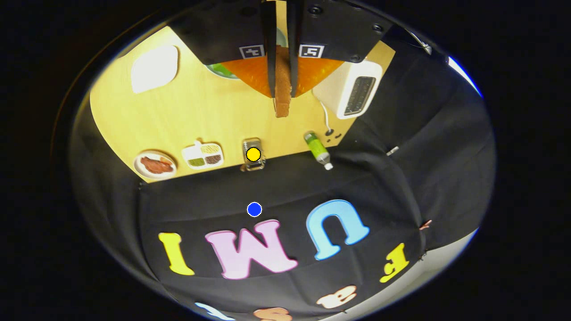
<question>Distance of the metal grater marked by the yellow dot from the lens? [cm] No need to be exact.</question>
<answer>56 centimeters</answer>
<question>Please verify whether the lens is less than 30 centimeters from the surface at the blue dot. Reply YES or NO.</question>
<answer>NO</answer>
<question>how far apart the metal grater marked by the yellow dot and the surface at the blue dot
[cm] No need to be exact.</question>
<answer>29 centimeters</answer>
